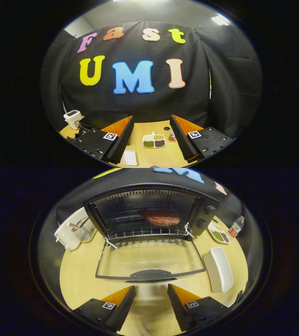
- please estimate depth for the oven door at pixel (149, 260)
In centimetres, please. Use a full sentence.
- The distance from the camera to the oven door at pixel (149, 260) is 21.0 centimetres.
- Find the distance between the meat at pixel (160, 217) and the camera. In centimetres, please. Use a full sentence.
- The distance from the camera to the meat at pixel (160, 217) is 17.1 centimetres.
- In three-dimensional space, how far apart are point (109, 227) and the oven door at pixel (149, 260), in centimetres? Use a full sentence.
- Measured point to point, point (109, 227) and the oven door at pixel (149, 260) are 16.4 centimetres apart.
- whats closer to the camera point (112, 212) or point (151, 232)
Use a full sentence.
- Out of point (112, 212) and point (151, 232), closest to the camera is point (112, 212).
